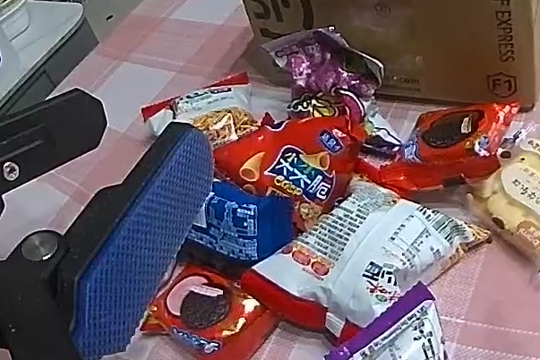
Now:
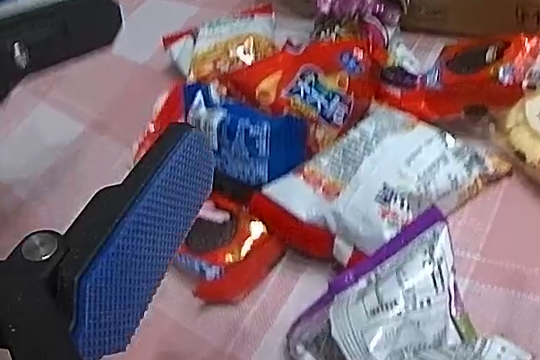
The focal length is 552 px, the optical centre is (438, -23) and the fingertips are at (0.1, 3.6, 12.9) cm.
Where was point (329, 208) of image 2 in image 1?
[319, 285]
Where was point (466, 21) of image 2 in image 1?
[439, 88]
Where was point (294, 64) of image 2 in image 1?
[275, 143]
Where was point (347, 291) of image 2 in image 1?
out of view
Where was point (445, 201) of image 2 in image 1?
[429, 272]
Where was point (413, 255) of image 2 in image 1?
[404, 331]
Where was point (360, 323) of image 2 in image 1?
out of view
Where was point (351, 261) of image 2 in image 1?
[344, 334]
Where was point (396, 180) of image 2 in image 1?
[382, 257]
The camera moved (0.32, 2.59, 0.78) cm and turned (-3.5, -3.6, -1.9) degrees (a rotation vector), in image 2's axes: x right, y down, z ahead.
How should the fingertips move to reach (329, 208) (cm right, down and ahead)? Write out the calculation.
In image 1: (319, 285)
Lens distortion: too large to triangulate
Estimated depth ≈ 24.4 cm
Right of the camera ≈ -5.2 cm
Down from the camera ≈ 11.0 cm
From the fingertips = (right, down, depth) - fingertips = (-5.2, 11.0, 24.4) - (0.1, 3.6, 12.9) = (-5.3, 7.4, 11.5) cm
Between the fingers? no
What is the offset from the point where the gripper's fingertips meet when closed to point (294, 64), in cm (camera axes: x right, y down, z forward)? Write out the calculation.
In image 1: (275, 143)
Lens distortion: too large to triangulate
Estimated depth ≈ 31.2 cm
Right of the camera ≈ -8.4 cm
Down from the camera ≈ 5.0 cm
From the fingertips = (right, down, depth) - fingertips = (-8.4, 5.0, 31.2) - (0.1, 3.6, 12.9) = (-8.5, 1.4, 18.3) cm
Between the fingers? no
